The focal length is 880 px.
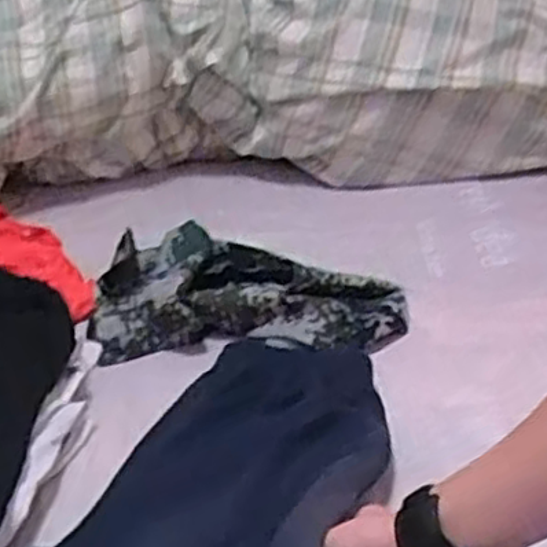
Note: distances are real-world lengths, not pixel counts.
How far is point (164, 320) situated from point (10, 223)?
1.154 ft

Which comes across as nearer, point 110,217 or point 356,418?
point 356,418

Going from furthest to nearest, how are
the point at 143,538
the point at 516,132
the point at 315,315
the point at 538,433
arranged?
1. the point at 516,132
2. the point at 315,315
3. the point at 143,538
4. the point at 538,433

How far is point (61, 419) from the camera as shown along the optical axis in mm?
833

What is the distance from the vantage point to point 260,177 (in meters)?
1.357

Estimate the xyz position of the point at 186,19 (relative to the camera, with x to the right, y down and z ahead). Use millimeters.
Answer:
(-124, -360, 1252)

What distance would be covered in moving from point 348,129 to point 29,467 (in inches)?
26.57

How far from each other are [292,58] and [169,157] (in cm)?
27.1

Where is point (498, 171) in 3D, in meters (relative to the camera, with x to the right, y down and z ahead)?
(0.325, -0.148, 1.269)

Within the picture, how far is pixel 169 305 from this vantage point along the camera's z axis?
0.959 m

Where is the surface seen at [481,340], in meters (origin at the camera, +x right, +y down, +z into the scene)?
(0.222, 0.071, 0.933)

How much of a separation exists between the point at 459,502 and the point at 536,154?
82.1 centimetres

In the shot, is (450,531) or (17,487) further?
(17,487)

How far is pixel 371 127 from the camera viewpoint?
1.220 metres

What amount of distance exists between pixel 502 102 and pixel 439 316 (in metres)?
0.388

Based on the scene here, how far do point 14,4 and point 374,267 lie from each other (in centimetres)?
71.4

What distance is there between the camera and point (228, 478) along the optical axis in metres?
0.751

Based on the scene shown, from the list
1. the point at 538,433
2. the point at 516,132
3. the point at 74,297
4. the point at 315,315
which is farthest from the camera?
the point at 516,132

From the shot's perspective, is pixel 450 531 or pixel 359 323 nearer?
pixel 450 531

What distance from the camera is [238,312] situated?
962 mm

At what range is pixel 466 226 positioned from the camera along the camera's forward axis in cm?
116.9

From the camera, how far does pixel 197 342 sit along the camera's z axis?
3.186 feet

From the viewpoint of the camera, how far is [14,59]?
4.032 feet
